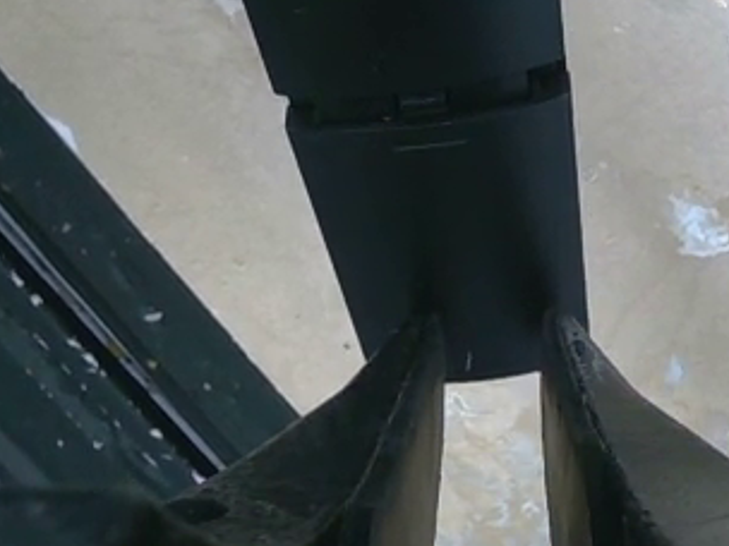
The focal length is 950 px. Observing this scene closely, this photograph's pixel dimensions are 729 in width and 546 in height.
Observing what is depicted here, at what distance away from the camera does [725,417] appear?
0.295m

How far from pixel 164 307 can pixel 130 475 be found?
0.060m

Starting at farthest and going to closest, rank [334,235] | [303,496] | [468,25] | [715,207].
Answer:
1. [715,207]
2. [334,235]
3. [468,25]
4. [303,496]

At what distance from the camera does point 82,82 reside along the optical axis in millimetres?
292

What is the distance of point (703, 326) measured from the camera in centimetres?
28.6

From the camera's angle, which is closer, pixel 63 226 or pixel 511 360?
pixel 511 360

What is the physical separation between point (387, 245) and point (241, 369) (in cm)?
18.9

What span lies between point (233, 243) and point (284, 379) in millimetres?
48

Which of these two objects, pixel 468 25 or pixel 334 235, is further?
pixel 334 235

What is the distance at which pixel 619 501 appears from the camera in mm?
75

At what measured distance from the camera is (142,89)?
28.9cm

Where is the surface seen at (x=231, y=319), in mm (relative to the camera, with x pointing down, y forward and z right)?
(14, 311, -41)

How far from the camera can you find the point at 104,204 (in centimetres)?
30.6

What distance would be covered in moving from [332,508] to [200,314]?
244mm

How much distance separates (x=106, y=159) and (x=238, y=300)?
0.059m

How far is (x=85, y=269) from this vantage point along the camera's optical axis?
0.314m

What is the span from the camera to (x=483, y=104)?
12.1cm

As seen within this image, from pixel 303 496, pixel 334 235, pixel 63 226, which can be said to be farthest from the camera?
pixel 63 226

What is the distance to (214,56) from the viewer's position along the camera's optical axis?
0.926ft

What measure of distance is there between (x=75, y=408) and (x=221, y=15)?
0.139 meters

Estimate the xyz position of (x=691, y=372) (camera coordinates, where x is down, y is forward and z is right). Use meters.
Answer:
(0.032, 0.292, 0.104)

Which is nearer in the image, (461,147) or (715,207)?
(461,147)

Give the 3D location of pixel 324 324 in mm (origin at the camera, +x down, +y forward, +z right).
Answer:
(16, 306, -12)
